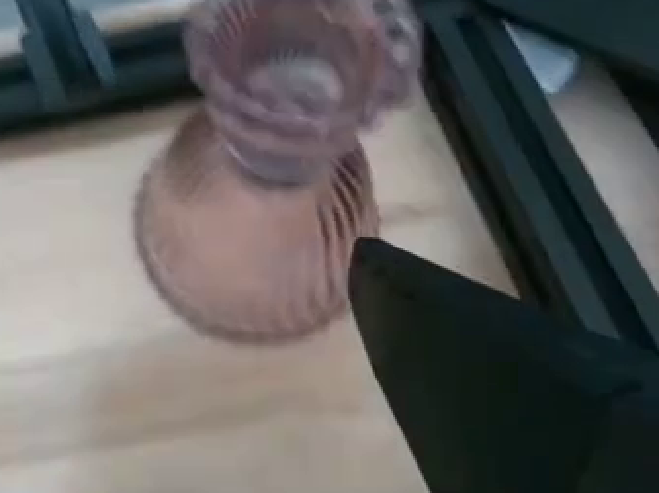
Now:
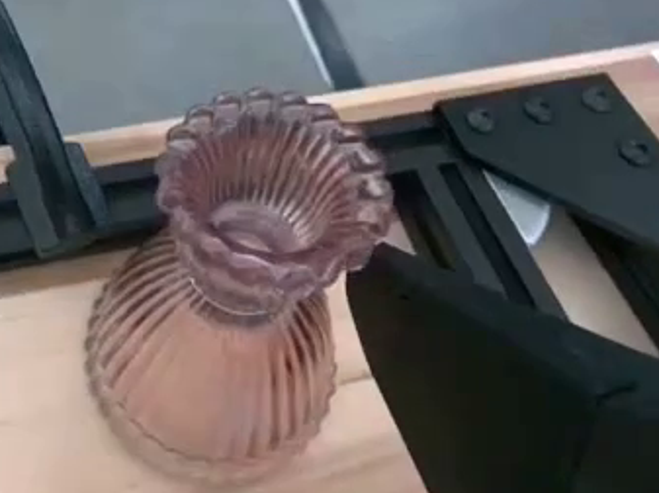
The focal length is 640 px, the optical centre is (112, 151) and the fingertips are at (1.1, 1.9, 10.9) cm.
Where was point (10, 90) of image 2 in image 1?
out of view
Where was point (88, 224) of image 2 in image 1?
[94, 83]
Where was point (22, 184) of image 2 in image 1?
[34, 53]
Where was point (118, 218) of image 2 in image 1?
[126, 78]
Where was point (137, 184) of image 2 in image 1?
[151, 49]
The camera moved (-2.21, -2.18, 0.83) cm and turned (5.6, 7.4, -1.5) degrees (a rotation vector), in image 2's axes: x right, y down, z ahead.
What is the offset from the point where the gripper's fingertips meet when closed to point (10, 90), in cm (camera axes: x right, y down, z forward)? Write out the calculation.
Same point in image 1: out of view, so can't triangulate
Depth ~ 17.9 cm
Right of the camera = (x - centre x) * depth / focal length = (10 - 112) * 17.9 / 640 = -2.9 cm
Down from the camera = (y - centre y) * depth / focal length = (90 - 151) * 17.9 / 640 = -1.7 cm
Offset = (right, down, depth) - fingertips = (-2.9, -1.7, 17.9) - (1.1, 1.9, 10.9) = (-4.0, -3.6, 7.0) cm
Is that point where the fingertips would close? no
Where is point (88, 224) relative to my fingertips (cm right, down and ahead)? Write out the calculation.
Same point in image 1: (94, 83)
Lens distortion: small
With the camera's turn undone = (94, 83) rotated by (-5.6, -7.4, 1.5) degrees = (12, 144)
Shift in y = 144 - 224 = -80 px
Pixels from centre = 144 - 151 = -7 px
Depth = (focal length * move down - pixels from centre * move ahead) / shift = (640 * (-2.18) - (-7) * 0.83) / (-80) = (-1395.2 - (-5.81)) / (-80) = -1389.39 / (-80) = 17.4 cm
Right of the camera = (x - centre x) * depth / focal length = (88 - 112) * 17.4 / 640 = -0.7 cm
Down from the camera = (y - centre y) * depth / focal length = (224 - 151) * 17.4 / 640 = 2.0 cm
Offset = (right, down, depth) - fingertips = (-0.7, 2.0, 17.4) - (1.1, 1.9, 10.9) = (-1.8, 0.1, 6.5) cm
Is that point where the fingertips would close? no
